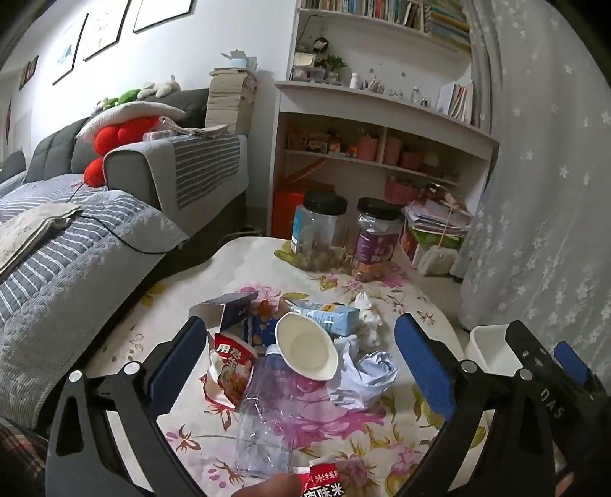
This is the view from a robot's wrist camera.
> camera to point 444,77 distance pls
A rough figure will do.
90 cm.
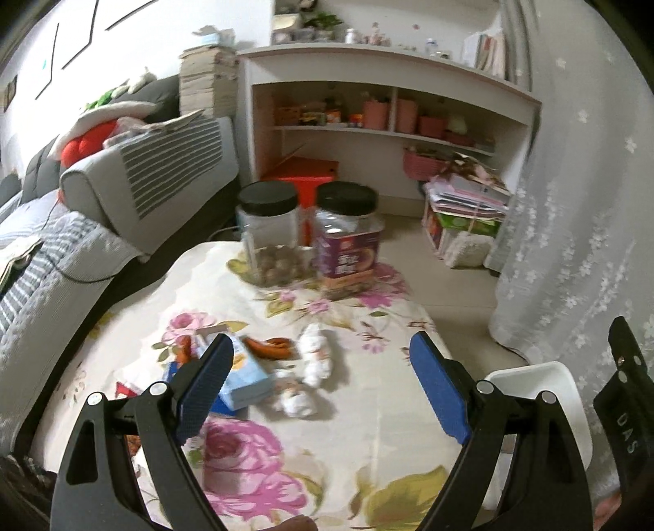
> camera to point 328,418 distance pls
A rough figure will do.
26 cm.
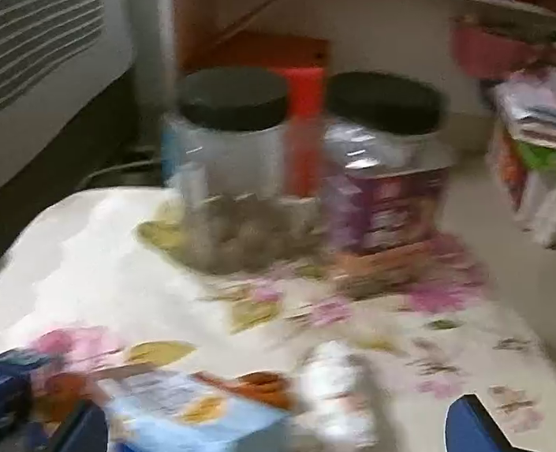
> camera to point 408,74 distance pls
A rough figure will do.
120 cm.
